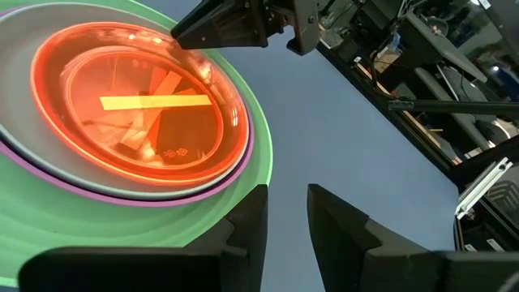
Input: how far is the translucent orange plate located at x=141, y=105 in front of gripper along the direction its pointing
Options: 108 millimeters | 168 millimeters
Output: 108 millimeters
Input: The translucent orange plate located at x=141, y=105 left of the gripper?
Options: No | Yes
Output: Yes
